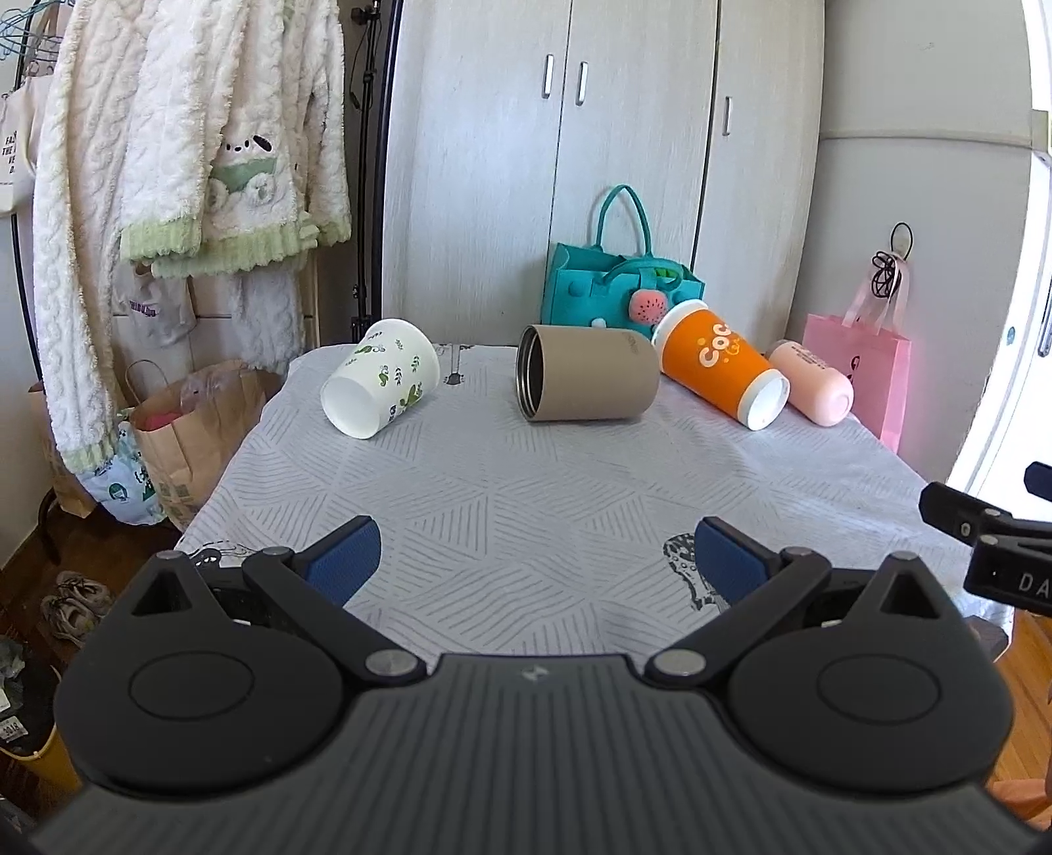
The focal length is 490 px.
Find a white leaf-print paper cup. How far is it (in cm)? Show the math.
Position in the image: (392, 366)
Edges: (334, 425), (425, 335)
Apparent size = √((425 - 334)² + (425 - 335)²) = 128 px
Physical size ≈ 9.6 cm
Depth = focal length · physical size / apparent size = 490 · 9.6 / 128 = 36.8 cm
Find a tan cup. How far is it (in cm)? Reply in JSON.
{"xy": [571, 372], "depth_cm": 35.5}
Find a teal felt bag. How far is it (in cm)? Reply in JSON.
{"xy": [590, 283], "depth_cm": 83.0}
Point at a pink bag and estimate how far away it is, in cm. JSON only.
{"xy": [871, 351], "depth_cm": 81.5}
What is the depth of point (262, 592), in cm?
7.6
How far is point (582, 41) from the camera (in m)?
0.79
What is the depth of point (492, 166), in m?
0.89
